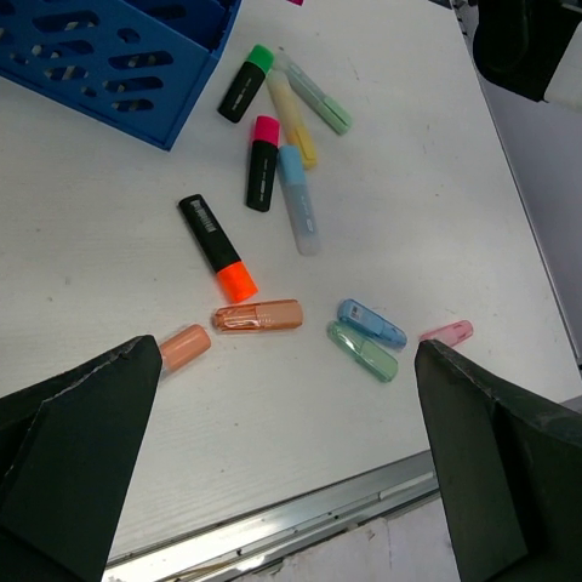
Working right-to-left across the frame, which of the orange-capped marker @ (237, 284) and the blue marker @ (353, 314) gets handled last, the blue marker @ (353, 314) or the orange-capped marker @ (237, 284)?
(A) the blue marker (B) the orange-capped marker
(B)
Measuring x from the photo's centre, increasing to the left, is the pink marker @ (452, 334)'s horizontal error negative or positive?
(A) negative (B) positive
(A)
After a top-bottom mirror of this image, would the pink marker @ (452, 334) sit in the left or right half?
(A) left (B) right
(B)
Camera's view: is leftward or rightward the way to push the orange-capped marker @ (237, 284) so it ends up touching the blue marker @ (353, 314)?
(A) leftward (B) rightward
(B)
